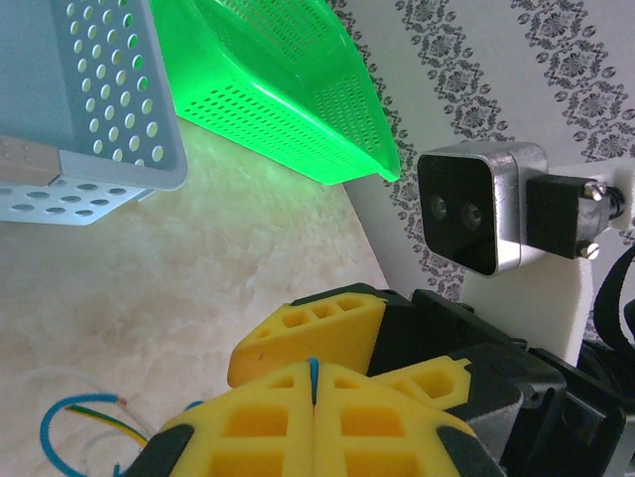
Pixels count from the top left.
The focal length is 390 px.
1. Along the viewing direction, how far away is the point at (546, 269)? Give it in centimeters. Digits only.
13.0
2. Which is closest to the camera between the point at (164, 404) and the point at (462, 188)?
point at (462, 188)
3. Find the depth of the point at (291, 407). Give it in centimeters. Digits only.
7.1
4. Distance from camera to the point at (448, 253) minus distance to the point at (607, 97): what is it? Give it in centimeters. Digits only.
-36.0
